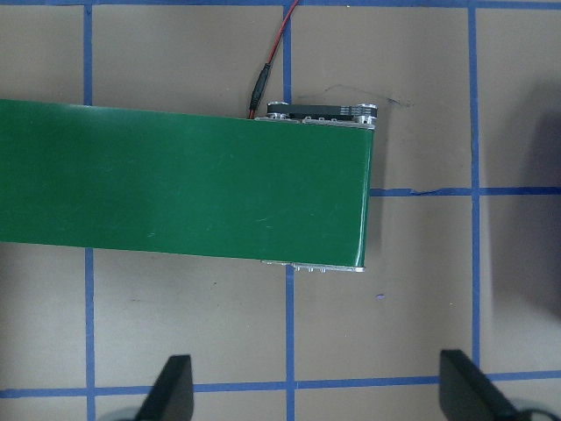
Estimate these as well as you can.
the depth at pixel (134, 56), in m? Approximately 0.497 meters.
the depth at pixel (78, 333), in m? Approximately 0.497 meters.
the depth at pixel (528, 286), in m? Approximately 0.528 meters.
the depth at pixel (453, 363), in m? Approximately 0.133 meters.
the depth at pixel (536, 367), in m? Approximately 0.530 meters.
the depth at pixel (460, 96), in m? Approximately 0.520 meters.
